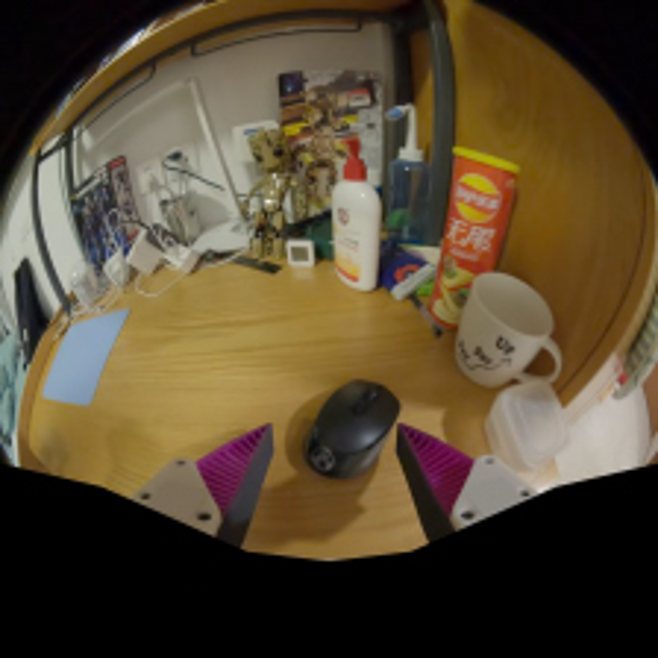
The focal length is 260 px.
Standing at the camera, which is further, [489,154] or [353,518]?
[489,154]

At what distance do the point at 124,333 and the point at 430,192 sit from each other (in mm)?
560

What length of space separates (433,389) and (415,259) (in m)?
0.196

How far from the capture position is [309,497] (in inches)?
6.91

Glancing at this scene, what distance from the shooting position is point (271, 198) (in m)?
0.409

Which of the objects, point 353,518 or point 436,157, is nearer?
point 353,518

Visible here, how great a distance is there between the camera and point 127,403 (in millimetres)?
237

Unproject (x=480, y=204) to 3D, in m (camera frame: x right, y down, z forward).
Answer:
(0.137, -0.113, 0.183)

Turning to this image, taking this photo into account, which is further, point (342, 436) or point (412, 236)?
point (412, 236)

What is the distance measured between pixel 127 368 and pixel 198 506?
12.63 inches

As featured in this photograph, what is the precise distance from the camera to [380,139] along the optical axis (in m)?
0.393

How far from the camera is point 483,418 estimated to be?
21.0 cm

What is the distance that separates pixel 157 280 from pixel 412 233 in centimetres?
50.5

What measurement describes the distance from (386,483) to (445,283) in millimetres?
216

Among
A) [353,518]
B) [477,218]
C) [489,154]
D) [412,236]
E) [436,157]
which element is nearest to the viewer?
[353,518]

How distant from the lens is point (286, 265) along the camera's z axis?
416mm

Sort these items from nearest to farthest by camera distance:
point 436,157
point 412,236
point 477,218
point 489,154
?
point 477,218 < point 489,154 < point 436,157 < point 412,236

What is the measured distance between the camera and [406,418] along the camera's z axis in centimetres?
22.2

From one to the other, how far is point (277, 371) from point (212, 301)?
17.9 centimetres

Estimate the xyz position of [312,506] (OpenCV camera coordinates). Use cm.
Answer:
(-1.3, 14.4, 17.0)

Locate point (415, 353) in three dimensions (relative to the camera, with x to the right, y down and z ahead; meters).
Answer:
(0.096, 0.029, 0.275)

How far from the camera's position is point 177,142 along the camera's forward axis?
1.244 feet

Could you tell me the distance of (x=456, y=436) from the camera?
0.665 ft
